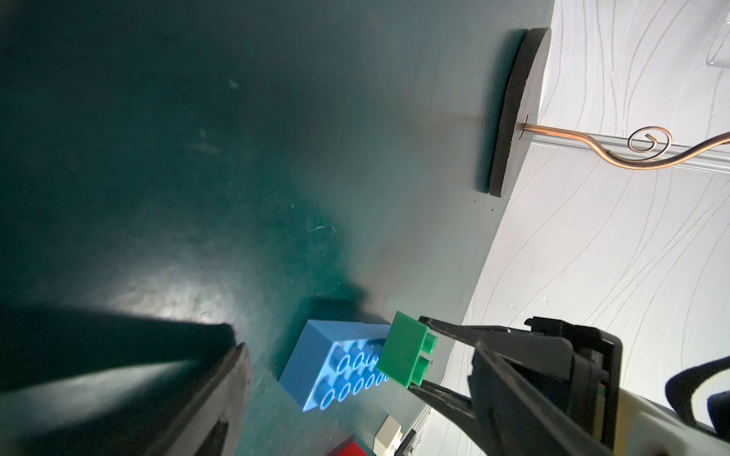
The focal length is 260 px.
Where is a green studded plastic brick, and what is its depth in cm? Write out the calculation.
Position in the image: (401, 363)
Opposite edges: (396, 381), (419, 322)
Apparent size = sqrt((419 - 396)^2 + (381 - 322)^2) = 63 px
Physical size ≈ 3.3 cm
Distance from the camera = focal length * physical size / apparent size = 260 * 3.3 / 63 = 13.6 cm
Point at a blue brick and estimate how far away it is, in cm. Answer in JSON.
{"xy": [330, 371], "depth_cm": 12.2}
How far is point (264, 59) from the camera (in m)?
0.070
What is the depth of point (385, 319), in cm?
20.9
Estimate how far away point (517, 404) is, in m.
0.069
